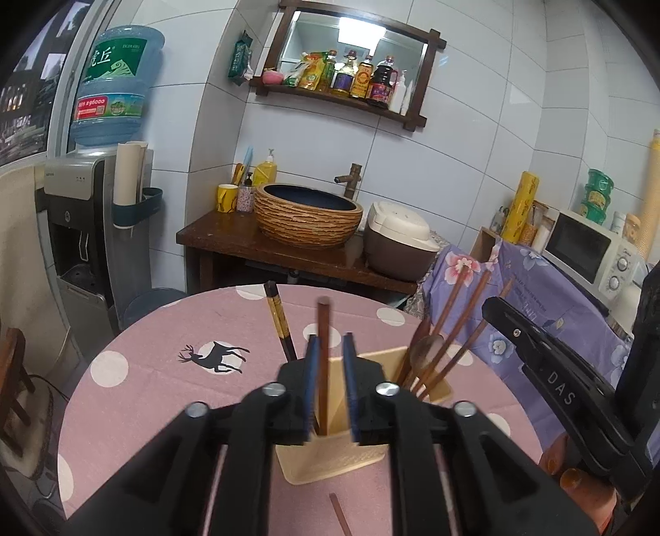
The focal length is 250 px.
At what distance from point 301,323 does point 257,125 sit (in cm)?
93.0

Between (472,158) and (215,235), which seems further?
(472,158)

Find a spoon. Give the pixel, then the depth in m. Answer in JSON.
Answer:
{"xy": [423, 351], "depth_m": 0.224}

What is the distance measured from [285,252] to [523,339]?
0.69m

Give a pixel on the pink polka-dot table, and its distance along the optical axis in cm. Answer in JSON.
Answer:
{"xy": [165, 363], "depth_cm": 30.3}

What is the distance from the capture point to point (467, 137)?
0.96 meters

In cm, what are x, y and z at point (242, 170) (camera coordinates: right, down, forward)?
(-37.9, -45.8, 97.4)

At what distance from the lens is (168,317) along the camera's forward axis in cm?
38.5

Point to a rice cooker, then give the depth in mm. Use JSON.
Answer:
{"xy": [398, 239], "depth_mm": 688}

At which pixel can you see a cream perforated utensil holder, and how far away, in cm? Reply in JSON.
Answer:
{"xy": [334, 458], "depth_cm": 18.8}

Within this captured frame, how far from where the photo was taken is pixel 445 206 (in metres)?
1.13

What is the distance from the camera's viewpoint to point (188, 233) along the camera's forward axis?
0.70m

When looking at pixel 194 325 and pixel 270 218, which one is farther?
pixel 270 218

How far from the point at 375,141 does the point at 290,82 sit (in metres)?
0.45

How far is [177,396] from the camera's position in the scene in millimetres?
267

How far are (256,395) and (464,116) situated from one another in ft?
4.39

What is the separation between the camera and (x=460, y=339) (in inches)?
30.46

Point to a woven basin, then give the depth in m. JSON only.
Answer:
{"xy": [307, 215], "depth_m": 0.712}

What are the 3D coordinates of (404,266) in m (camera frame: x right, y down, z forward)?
(0.218, -0.031, 0.730)

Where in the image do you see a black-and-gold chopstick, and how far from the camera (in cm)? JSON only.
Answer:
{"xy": [279, 320], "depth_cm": 16.5}

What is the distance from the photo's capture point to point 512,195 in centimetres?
108.5

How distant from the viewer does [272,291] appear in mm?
159

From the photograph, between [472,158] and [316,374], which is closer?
[316,374]
